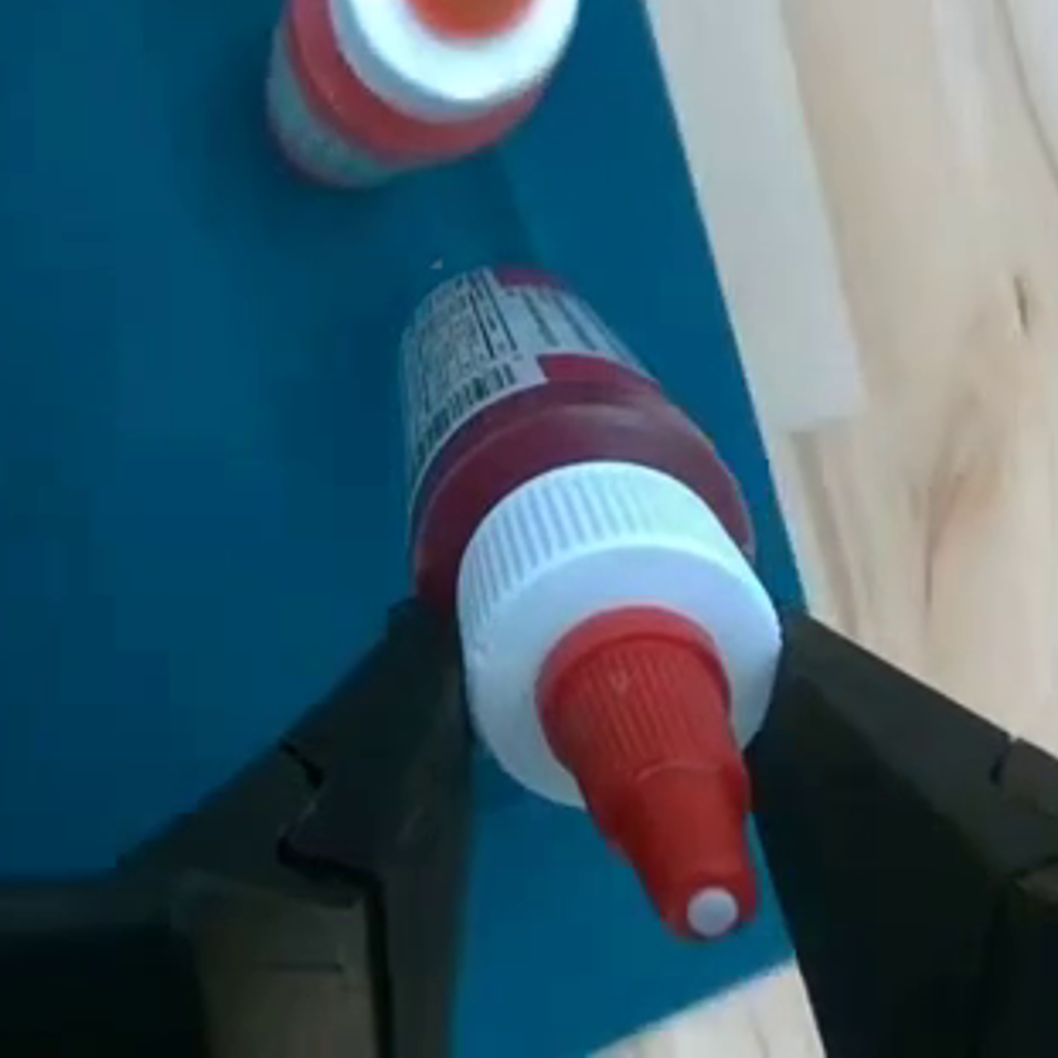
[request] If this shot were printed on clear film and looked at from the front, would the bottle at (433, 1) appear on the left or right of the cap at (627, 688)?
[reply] left
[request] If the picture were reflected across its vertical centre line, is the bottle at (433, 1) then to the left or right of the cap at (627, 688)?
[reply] right
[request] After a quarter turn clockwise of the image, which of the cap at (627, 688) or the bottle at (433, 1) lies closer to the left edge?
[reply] the cap
